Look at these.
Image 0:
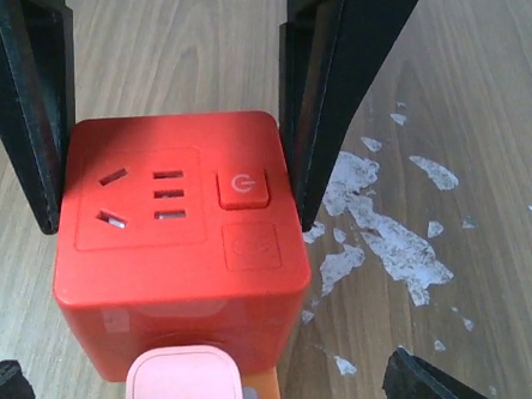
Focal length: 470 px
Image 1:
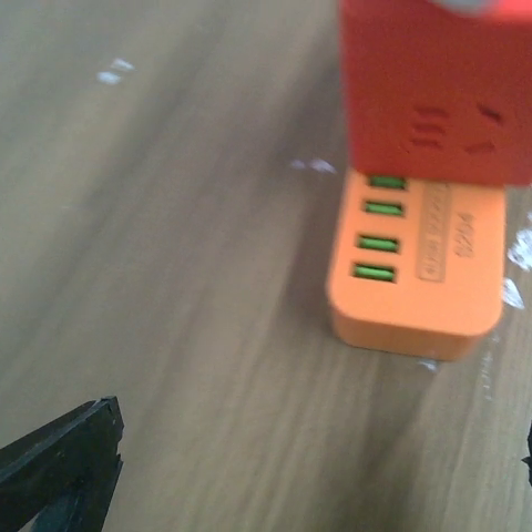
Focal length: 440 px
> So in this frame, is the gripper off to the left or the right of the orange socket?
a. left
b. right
a
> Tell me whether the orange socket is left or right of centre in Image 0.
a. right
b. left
b
